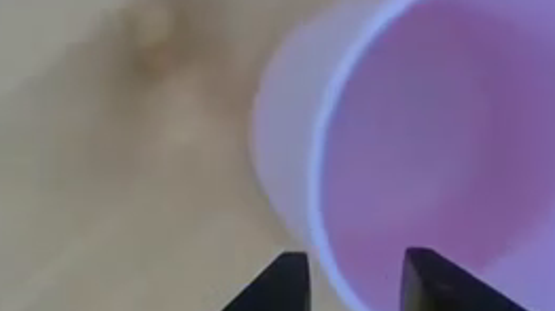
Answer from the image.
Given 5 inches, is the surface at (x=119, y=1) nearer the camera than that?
No

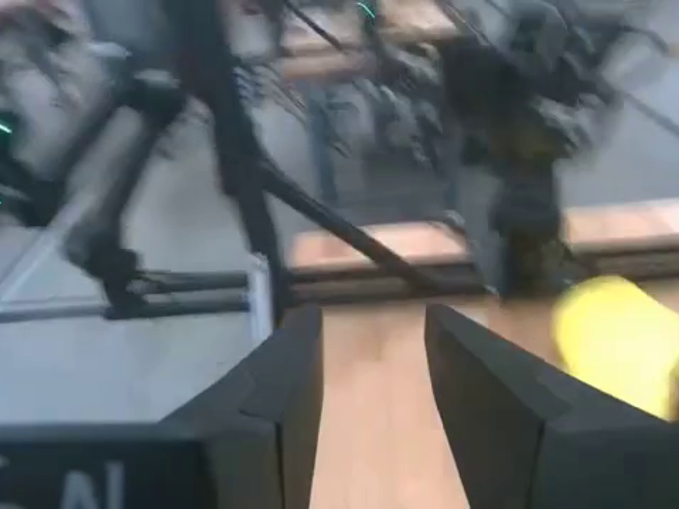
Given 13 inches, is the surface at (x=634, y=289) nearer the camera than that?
No

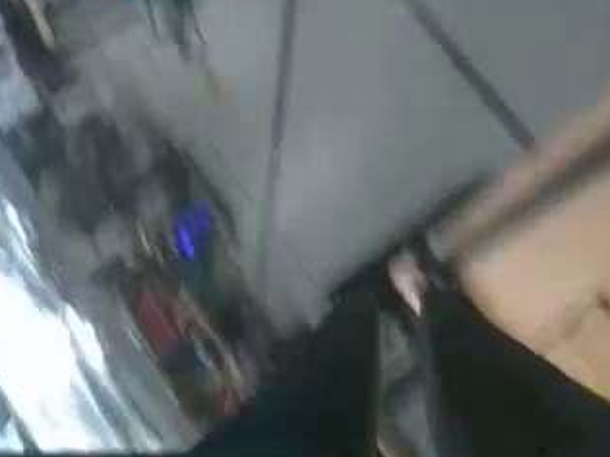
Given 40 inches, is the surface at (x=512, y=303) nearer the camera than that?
Yes

